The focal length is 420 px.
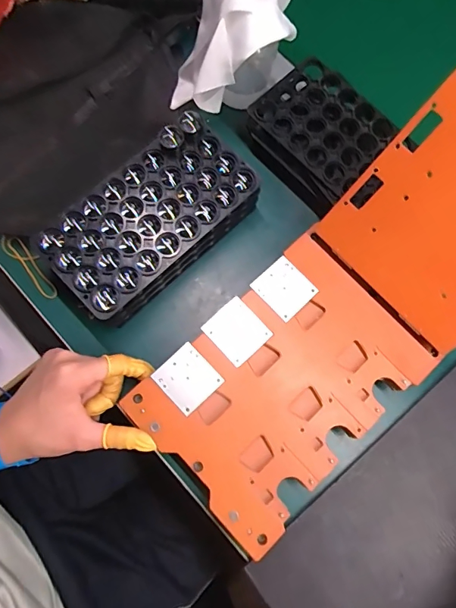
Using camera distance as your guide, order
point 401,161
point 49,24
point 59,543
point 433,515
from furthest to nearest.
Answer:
1. point 59,543
2. point 49,24
3. point 433,515
4. point 401,161

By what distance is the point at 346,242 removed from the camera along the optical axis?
385mm

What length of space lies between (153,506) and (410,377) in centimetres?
35.3

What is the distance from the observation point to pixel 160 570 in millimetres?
507

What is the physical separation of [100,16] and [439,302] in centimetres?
44.5

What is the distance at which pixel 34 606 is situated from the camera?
440 millimetres

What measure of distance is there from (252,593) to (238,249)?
71.2cm

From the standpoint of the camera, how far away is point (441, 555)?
366 millimetres

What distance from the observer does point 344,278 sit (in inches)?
15.60

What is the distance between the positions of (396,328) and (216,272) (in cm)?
18.0

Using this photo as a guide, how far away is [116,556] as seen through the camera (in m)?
0.507

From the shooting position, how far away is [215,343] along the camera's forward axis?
37.7cm

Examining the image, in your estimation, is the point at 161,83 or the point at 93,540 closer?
the point at 161,83

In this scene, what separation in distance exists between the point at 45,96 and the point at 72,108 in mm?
28

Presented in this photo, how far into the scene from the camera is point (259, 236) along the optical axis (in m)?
0.440

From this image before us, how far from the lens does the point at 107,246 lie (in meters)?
0.373

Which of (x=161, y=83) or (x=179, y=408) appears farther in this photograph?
(x=161, y=83)

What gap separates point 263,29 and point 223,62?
0.045 m

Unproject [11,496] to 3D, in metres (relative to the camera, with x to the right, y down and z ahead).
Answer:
(-0.255, 0.226, 0.499)

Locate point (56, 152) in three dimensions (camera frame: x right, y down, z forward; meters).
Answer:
(-0.174, -0.154, 0.431)

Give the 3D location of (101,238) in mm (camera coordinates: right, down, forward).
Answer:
(-112, -58, 375)

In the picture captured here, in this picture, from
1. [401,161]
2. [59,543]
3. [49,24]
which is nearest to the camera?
[401,161]

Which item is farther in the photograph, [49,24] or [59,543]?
[59,543]
